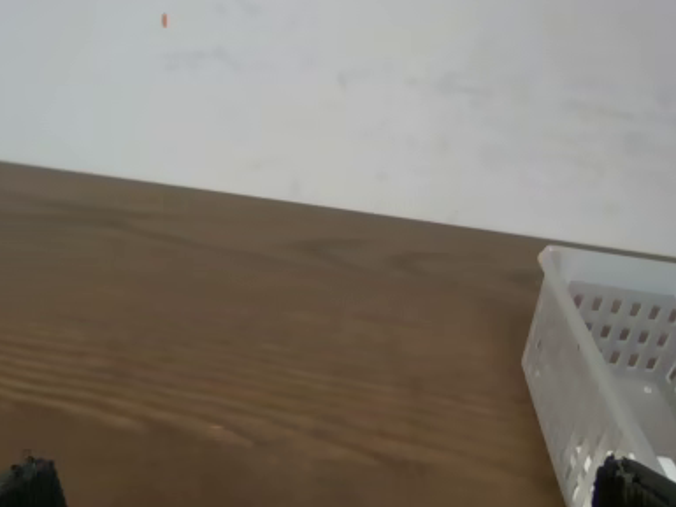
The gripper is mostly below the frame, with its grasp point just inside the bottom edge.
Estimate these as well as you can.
Tell me whether the container seen at [675, 378] is left or right of the end effector.

Right.

How much more must the gripper move forward for its fingers to be level with the container seen at [675, 378]?

Looks like 11 inches.

